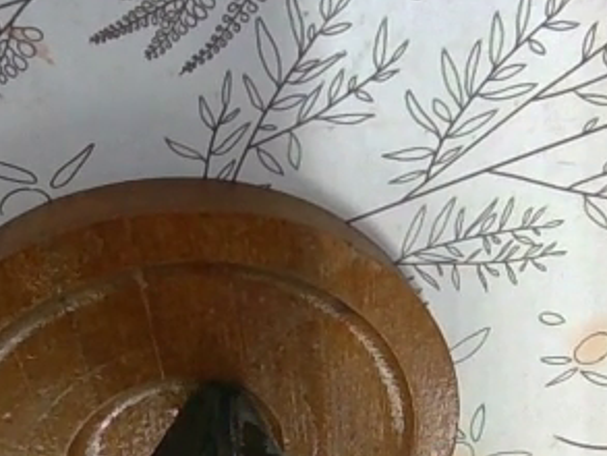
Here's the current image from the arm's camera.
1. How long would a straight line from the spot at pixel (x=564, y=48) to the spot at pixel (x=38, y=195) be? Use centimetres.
8.8 centimetres.
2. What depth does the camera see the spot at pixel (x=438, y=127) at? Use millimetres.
139 millimetres.
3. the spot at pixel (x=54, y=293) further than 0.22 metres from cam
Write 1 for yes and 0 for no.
0
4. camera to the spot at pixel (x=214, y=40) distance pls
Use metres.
0.122 metres.
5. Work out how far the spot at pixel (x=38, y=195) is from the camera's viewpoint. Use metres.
0.125 metres.
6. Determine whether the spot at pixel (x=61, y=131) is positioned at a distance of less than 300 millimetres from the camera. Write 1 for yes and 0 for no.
1
